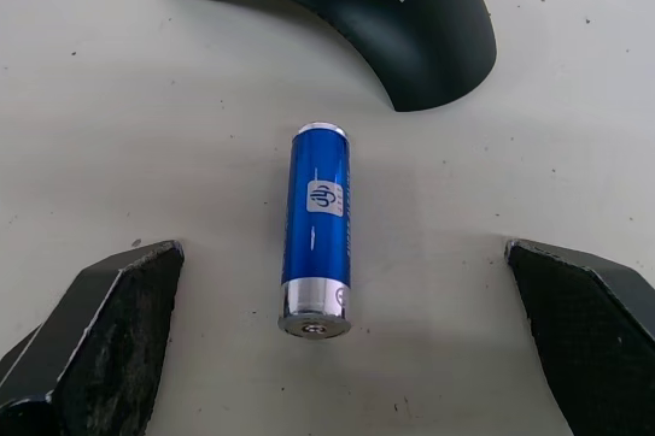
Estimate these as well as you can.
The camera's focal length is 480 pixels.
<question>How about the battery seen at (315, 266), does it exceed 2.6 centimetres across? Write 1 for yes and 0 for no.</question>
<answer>0</answer>
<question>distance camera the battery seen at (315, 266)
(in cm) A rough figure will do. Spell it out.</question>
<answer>Nine centimetres.</answer>
